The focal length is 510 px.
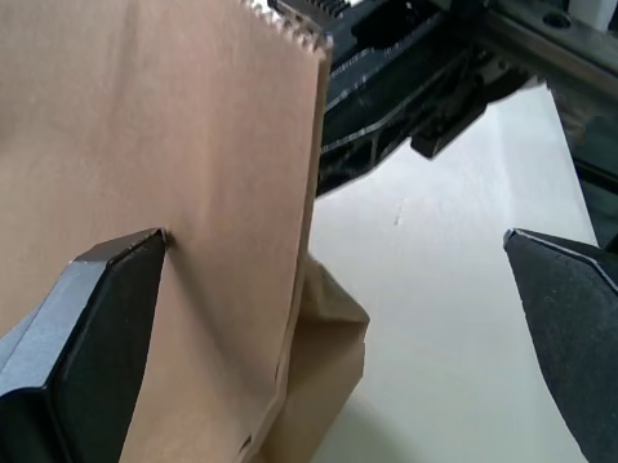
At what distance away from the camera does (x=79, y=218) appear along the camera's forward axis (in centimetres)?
10.9

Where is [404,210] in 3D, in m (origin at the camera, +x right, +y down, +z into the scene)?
(0.052, -0.011, 0.283)

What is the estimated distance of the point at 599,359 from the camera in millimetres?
75

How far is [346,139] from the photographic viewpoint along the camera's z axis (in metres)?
0.098

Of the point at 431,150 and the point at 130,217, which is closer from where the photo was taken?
the point at 130,217

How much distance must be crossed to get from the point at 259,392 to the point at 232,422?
1.1cm

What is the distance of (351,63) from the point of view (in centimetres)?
10.4

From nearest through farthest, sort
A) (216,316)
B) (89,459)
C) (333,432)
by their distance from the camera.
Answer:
(89,459) < (216,316) < (333,432)

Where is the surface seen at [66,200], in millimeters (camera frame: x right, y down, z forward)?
(-53, -7, 109)

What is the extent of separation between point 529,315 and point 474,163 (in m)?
0.255

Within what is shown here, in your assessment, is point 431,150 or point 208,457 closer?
point 208,457

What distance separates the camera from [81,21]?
0.099 metres

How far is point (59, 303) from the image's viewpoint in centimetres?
6.8

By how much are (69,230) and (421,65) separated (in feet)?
0.280

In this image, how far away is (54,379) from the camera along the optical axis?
0.194 ft

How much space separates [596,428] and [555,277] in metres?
0.025

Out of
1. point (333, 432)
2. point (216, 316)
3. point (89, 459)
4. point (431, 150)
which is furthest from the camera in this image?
point (333, 432)

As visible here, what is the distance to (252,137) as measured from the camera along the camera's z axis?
81mm

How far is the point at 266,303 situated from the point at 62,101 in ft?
0.205

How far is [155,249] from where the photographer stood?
9.5 cm

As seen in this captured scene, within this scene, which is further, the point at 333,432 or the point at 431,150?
the point at 333,432

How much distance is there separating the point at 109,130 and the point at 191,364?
5.0 centimetres

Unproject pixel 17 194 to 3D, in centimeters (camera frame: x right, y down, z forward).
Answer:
(-6.8, -0.9, 11.6)
